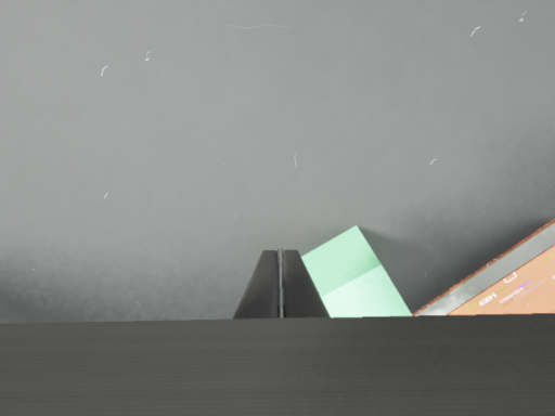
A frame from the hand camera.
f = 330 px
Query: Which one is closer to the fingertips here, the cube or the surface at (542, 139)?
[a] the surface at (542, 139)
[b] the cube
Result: b
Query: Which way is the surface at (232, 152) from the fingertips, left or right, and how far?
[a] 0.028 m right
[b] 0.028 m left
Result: b
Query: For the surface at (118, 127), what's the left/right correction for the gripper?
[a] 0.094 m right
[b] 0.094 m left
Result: b
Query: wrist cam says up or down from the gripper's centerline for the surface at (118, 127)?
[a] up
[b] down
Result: a
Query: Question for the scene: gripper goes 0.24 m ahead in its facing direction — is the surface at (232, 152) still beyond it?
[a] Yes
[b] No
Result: b
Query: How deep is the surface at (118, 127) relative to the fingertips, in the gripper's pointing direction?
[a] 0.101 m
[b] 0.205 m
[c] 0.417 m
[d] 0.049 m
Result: a
